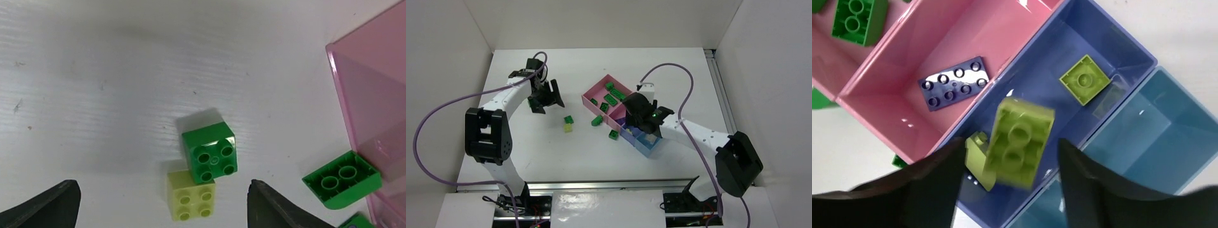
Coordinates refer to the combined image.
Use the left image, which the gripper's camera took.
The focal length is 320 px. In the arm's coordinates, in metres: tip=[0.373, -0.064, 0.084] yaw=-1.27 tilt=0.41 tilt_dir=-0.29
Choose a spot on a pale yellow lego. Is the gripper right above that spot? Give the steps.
Pale yellow lego: at (192, 193)
Where the gripper would land: (130, 123)
Offset right in the image ≈ 0.039 m
Offset up in the image ≈ -0.051 m
Image right, in the arm's axes = (cos(yaw), sin(yaw)) = (cos(-1.27), sin(-1.27)) = (0.296, -0.955)
Image up, in the arm's axes = (-sin(yaw), cos(yaw)) = (0.955, 0.296)
Move = offset right × image right + offset up × image up = 0.039 × (0.296, -0.955) + (-0.051) × (0.955, 0.296) = (-0.037, -0.052) m
New position = tip + move = (0.373, -0.064) + (-0.037, -0.052) = (0.336, -0.116) m
Distance to move = √((-0.037)² + (-0.052)²) = 0.064 m
Lined up (within 0.02 m)? 0.064 ≥ 0.02, so no
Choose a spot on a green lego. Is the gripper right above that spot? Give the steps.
Green lego: at (210, 151)
Where the gripper would land: (130, 123)
Offset right in the image ≈ 0.050 m
Offset up in the image ≈ -0.015 m
Image right, in the arm's axes = (cos(yaw), sin(yaw)) = (cos(-1.27), sin(-1.27)) = (0.296, -0.955)
Image up, in the arm's axes = (-sin(yaw), cos(yaw)) = (0.955, 0.296)
Move = offset right × image right + offset up × image up = 0.050 × (0.296, -0.955) + (-0.015) × (0.955, 0.296) = (0.000, -0.052) m
New position = tip + move = (0.373, -0.064) + (0.000, -0.052) = (0.373, -0.116) m
Distance to move = √(0.000² + (-0.052)²) = 0.052 m
Lined up (within 0.02 m)? 0.052 ≥ 0.02, so no
